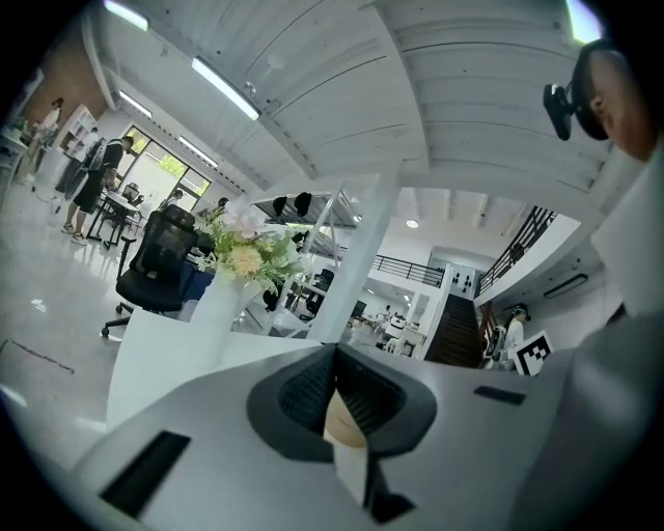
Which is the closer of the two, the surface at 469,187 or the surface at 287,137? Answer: the surface at 469,187
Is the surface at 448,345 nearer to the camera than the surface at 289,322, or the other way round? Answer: the surface at 289,322
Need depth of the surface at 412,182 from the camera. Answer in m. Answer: around 1.63 metres
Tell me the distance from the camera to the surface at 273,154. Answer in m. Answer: around 2.53 metres
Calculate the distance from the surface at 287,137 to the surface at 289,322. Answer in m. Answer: around 2.66 metres
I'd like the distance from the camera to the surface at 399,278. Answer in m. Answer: around 6.20 metres
